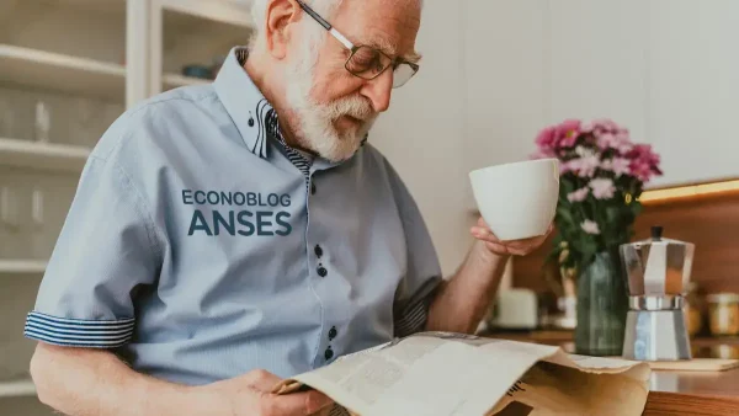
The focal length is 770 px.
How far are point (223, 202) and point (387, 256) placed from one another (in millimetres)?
247

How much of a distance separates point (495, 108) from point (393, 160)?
34 centimetres

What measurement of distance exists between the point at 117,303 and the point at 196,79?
1.32m

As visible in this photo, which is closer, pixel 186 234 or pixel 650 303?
pixel 186 234

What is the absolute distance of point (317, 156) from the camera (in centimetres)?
103

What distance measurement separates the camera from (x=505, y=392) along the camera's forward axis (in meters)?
0.64

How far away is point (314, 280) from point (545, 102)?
1326mm

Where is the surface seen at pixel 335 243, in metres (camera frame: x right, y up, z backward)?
(-0.04, -0.05, -0.99)

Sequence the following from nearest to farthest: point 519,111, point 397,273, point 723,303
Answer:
point 397,273
point 723,303
point 519,111

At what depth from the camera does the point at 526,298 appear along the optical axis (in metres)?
2.18

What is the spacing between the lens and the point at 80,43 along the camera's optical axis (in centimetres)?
208

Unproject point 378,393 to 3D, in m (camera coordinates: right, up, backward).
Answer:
(0.01, -0.16, -0.67)

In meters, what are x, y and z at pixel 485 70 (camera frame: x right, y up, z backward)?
(0.34, 0.41, -2.28)

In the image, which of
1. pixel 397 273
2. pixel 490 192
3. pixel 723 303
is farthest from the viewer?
pixel 723 303

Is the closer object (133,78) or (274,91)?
(274,91)

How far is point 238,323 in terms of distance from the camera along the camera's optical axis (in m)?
0.88

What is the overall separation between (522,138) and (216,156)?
135 centimetres

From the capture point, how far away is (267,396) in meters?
0.68

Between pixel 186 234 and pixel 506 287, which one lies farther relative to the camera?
pixel 506 287

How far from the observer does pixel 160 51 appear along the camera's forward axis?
1982mm

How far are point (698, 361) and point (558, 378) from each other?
429 mm

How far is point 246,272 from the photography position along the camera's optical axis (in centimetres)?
91

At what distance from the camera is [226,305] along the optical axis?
0.88m
